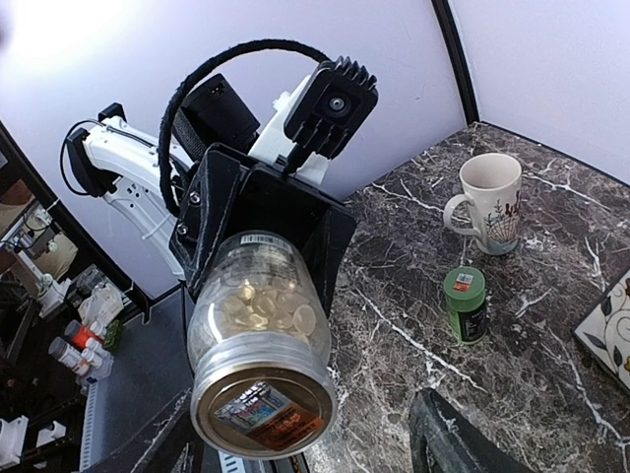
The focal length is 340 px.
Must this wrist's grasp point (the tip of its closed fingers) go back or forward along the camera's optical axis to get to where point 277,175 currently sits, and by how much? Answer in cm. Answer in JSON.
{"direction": "forward", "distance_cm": 10.3}

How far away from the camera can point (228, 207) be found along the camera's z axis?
0.156 m

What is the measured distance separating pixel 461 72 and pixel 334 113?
79.1 centimetres

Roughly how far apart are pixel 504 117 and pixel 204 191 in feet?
2.710

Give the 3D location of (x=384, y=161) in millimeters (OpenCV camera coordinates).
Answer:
(201, -194, 831)

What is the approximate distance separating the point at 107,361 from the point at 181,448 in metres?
0.797

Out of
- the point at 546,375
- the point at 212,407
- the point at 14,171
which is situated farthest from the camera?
the point at 14,171

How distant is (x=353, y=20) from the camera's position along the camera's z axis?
2.085 feet

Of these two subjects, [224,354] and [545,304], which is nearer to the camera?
[224,354]

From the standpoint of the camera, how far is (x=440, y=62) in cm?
74.4

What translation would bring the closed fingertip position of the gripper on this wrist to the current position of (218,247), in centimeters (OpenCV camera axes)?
(-3.7, -4.7, 4.5)

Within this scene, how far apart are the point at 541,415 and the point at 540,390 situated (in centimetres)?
3.2

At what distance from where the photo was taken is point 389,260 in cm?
57.9

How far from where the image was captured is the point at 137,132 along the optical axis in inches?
14.51

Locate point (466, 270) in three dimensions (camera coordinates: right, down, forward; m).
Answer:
(0.188, 0.039, 0.363)

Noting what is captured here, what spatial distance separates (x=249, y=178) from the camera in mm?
189

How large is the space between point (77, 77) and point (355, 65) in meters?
0.642

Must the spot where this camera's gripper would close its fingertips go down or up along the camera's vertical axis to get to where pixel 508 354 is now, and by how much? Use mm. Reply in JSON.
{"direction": "down", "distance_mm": 98}

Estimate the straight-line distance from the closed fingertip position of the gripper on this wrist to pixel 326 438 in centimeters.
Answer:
36.5

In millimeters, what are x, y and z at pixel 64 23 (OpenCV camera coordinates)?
(-472, -418, 449)

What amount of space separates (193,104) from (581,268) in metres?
0.535

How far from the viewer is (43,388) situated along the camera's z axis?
2.089m

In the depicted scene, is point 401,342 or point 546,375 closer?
point 546,375

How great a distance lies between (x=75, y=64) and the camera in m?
0.500

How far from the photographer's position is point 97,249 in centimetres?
69.5

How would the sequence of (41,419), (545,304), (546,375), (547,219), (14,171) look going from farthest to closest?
(41,419) → (14,171) → (547,219) → (545,304) → (546,375)

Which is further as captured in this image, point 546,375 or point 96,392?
point 96,392
